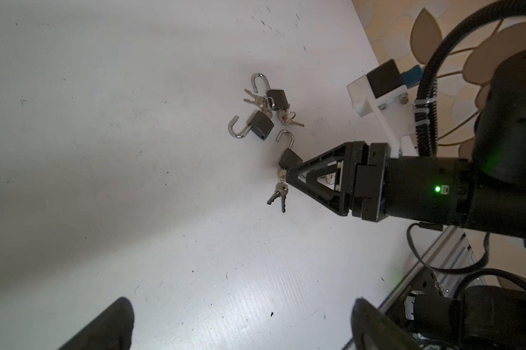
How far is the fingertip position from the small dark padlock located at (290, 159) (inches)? The fingertips are 10.1 in from the small dark padlock located at (290, 159).
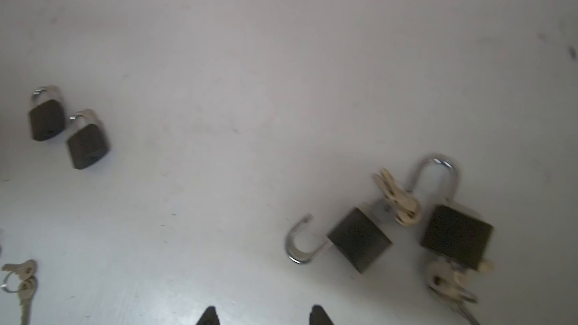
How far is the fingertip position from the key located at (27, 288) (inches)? The fingertips are 9.6 in from the key located at (27, 288).
